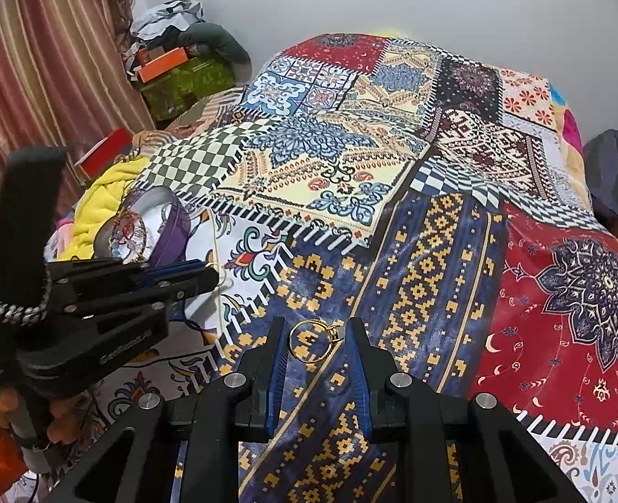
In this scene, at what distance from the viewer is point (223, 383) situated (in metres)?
0.076

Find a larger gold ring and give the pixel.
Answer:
(311, 341)

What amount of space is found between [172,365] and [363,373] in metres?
0.148

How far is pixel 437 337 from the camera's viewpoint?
15.7 centimetres

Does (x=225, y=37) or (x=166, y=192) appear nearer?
(x=166, y=192)

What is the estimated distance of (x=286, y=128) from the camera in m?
0.304

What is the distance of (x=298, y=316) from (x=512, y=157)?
42.8 cm

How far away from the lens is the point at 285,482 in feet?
0.379

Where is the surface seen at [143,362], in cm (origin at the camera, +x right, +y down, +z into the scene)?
(-12.4, 8.2, 17.3)

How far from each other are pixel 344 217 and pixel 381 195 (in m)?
0.037

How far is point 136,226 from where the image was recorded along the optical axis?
23.4 cm

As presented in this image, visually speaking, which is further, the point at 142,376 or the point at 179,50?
the point at 179,50

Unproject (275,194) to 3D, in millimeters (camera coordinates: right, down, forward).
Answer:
(-28, -48, 232)

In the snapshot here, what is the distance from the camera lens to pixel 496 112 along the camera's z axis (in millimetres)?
408

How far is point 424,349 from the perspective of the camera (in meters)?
0.155

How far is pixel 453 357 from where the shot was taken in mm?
145

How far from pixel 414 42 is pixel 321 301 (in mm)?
702
